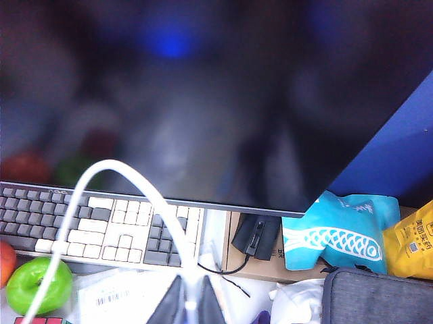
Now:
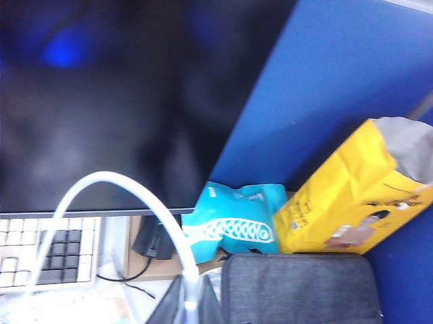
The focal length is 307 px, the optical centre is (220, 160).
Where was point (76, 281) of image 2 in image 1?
[180, 266]
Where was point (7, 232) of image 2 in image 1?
[125, 211]
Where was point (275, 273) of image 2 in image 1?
[386, 297]
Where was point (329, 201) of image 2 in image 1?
out of view
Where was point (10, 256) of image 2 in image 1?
[126, 234]
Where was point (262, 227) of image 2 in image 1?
[370, 242]
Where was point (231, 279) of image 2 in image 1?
[336, 295]
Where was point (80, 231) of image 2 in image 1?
[186, 219]
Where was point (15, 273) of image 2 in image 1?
[129, 249]
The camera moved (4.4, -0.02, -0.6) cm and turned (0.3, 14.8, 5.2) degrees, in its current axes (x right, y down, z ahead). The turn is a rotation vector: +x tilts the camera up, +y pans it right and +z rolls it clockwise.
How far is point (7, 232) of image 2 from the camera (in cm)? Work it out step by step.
In image 1: (125, 211)
Lens distortion: small
With the camera's turn undone = (125, 211) rotated by (-0.3, -14.8, -5.2) degrees = (34, 232)
Shift in x = 34 − 7 = 27 px
Pixels from centre = 34 − 220 = -186 px
Depth = (focal length × move right − pixels from centre × move ahead) / shift = (307 × 4.4 − (-186) × (-0.6)) / 27 = (1350.8 − 111.6) / 27 = 1239.2 / 27 = 45.9 cm
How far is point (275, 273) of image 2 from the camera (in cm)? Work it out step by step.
In image 1: (386, 297)
Lens distortion: small
With the camera's turn undone = (386, 297) rotated by (-0.3, -14.8, -5.2) degrees = (305, 274)
Shift in x = 305 − 275 = 30 px
Pixels from centre = 305 − 220 = 85 px
Depth = (focal length × move right − pixels from centre × move ahead) / shift = (307 × 4.4 − 85 × (-0.6)) / 30 = (1350.8 − (-51)) / 30 = 1401.8 / 30 = 46.7 cm
